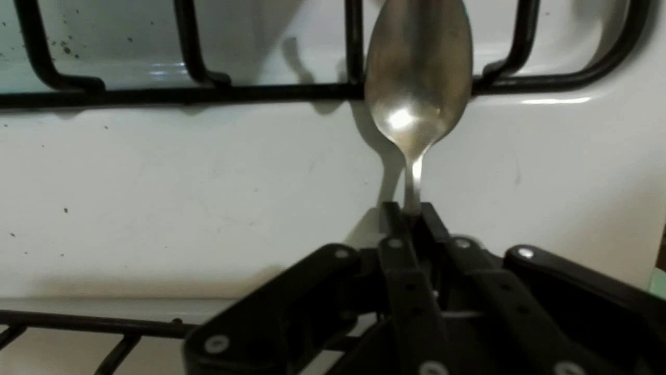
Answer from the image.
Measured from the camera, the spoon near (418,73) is 15 cm away.
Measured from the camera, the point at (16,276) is 20 cm away.
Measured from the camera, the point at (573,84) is 16 cm away.
